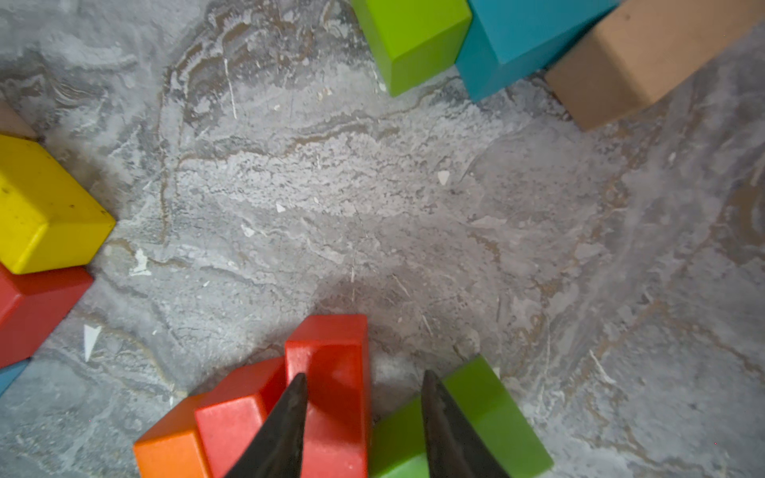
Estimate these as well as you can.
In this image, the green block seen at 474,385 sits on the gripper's right.
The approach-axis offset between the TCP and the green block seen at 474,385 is 0.008 m.
